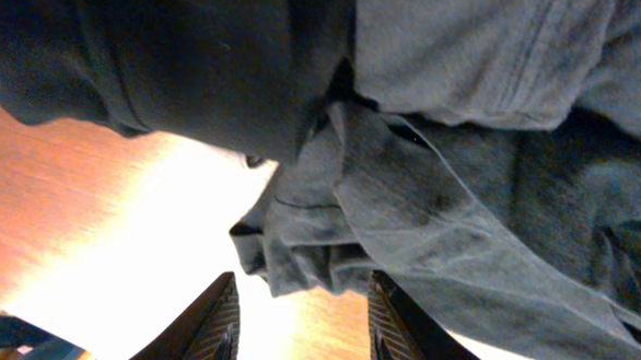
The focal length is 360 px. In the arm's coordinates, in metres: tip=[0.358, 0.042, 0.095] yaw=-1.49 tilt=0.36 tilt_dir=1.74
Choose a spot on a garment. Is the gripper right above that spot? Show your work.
Garment: at (416, 207)
Going straight down, the gripper lands at: (354, 188)
Gap right in the picture ≈ 0.024 m
Gap up in the picture ≈ -0.005 m
Picture right, in the arm's axes = (cos(yaw), sin(yaw)) = (cos(-1.49), sin(-1.49)) = (0.081, -0.997)
Picture up, in the arm's axes = (-sin(yaw), cos(yaw)) = (0.997, 0.081)
Move = gap right · picture right + gap up · picture up = 0.024 · (0.081, -0.997) + (-0.005) · (0.997, 0.081) = (-0.003, -0.024) m
Target = tip + move = (0.358, 0.042) + (-0.003, -0.024) = (0.355, 0.018) m
Length of the move = √((-0.003)² + (-0.024)²) = 0.024 m
Lined up (within 0.02 m)? 0.024 ≥ 0.02, so no
